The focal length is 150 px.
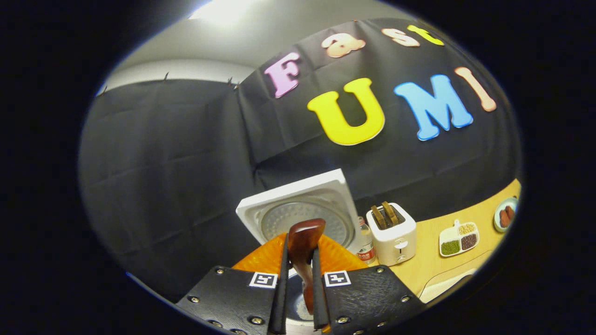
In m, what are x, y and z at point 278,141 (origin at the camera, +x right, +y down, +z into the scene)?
(-0.116, -0.176, 0.802)

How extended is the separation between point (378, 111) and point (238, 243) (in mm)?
1111

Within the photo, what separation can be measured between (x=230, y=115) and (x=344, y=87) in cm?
85.0

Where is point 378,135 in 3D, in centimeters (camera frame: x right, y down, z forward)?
(32.9, -16.3, 54.9)

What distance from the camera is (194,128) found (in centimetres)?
78.1

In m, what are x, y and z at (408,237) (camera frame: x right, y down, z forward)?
(0.283, 0.199, 0.278)

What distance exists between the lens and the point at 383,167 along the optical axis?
22.15 inches

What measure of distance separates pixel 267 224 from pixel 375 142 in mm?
539

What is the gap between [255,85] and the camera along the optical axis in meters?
0.858

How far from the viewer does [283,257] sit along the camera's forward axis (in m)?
0.089

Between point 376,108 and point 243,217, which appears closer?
point 243,217

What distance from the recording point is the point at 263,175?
883 mm

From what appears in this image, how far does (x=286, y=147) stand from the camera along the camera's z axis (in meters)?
0.781

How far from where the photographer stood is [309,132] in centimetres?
70.2

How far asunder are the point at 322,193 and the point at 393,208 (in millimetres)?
362

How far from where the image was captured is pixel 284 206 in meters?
0.253

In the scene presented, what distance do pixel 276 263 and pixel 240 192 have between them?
92.6cm

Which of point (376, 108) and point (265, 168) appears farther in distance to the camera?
point (265, 168)

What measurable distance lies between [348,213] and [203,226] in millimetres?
831

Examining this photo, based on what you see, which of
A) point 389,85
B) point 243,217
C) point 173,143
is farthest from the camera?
point 173,143

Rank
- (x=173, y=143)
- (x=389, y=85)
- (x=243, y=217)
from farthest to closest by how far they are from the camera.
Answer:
(x=173, y=143) → (x=389, y=85) → (x=243, y=217)

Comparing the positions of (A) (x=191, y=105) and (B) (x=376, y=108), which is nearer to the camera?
(B) (x=376, y=108)

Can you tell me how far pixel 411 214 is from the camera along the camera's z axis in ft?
1.688
